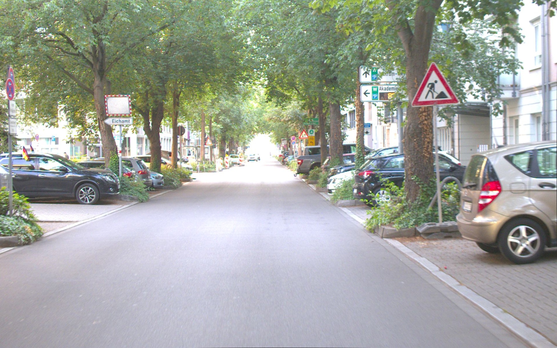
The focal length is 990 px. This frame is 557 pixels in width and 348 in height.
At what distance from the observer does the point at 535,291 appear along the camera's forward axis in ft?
35.7

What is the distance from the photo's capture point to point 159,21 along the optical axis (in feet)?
123

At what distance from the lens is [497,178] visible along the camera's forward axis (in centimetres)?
1322

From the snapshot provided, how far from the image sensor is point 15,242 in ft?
58.1

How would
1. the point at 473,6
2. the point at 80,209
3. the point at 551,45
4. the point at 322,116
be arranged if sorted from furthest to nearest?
the point at 322,116
the point at 551,45
the point at 80,209
the point at 473,6

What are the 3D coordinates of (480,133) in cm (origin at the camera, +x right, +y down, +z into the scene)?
(922, -165, 4498)

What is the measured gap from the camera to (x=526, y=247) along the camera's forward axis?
13.0 meters

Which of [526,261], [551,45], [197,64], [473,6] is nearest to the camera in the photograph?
[526,261]

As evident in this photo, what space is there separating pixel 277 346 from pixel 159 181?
3545 centimetres

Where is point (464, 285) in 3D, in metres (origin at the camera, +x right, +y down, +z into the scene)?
(2.20, 1.34, 11.68)

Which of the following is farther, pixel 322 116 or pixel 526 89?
pixel 322 116

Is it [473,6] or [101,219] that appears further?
[101,219]

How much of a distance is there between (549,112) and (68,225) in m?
16.4

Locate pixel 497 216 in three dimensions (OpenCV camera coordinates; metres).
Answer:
(2.91, 0.60, 13.06)

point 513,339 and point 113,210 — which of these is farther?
point 113,210

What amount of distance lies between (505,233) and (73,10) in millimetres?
19540

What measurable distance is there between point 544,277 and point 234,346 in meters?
5.14

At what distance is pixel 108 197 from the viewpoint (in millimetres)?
32435

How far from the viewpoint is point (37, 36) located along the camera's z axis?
29.9 meters

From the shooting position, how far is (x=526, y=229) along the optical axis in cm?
1284

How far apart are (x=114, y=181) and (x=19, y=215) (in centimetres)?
1359

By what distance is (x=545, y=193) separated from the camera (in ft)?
42.6

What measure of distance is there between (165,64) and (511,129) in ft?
50.7
